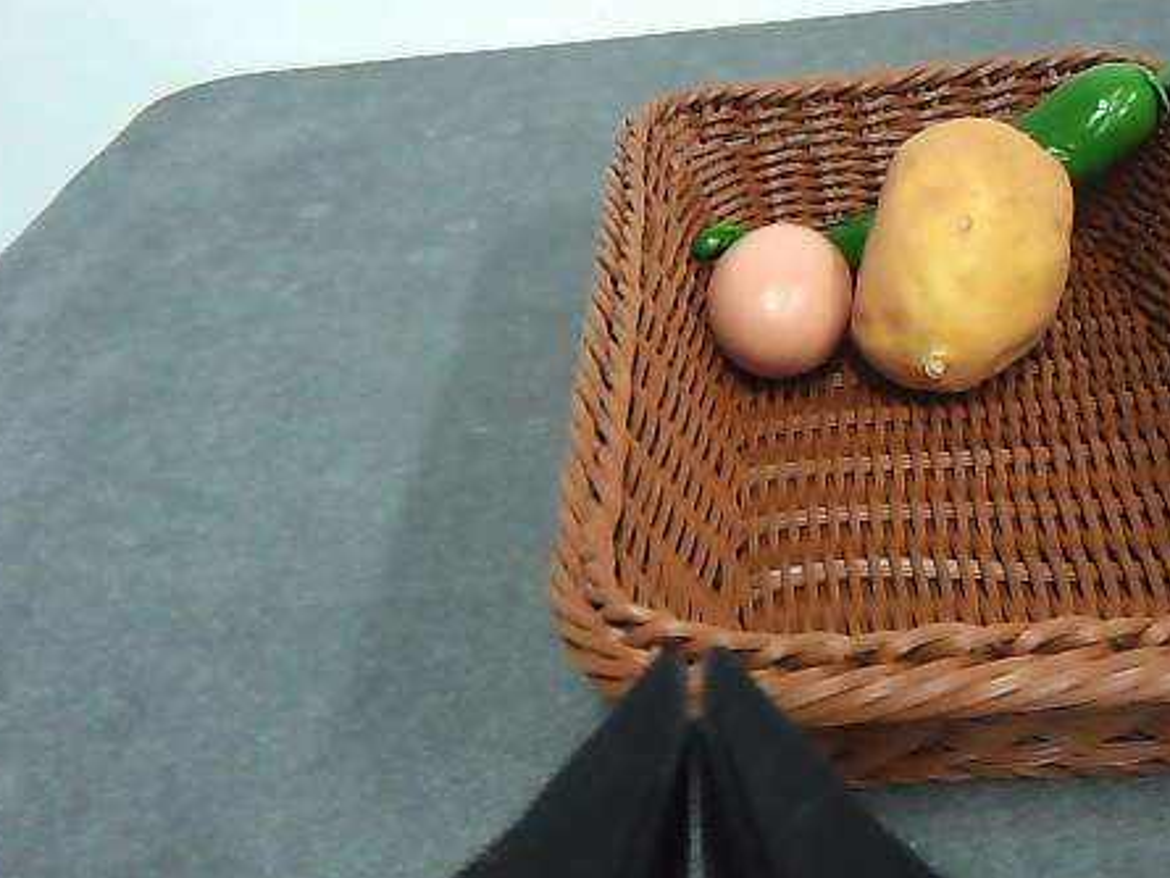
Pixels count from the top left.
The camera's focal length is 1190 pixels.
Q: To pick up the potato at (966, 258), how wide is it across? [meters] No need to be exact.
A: Roughly 0.05 m.
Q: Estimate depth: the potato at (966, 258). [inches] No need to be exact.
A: Close to 12 in.
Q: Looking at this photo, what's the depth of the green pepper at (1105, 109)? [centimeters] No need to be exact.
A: Estimated at 39 cm.
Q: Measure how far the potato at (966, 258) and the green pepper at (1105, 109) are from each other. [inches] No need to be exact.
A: The distance is about 5 in.
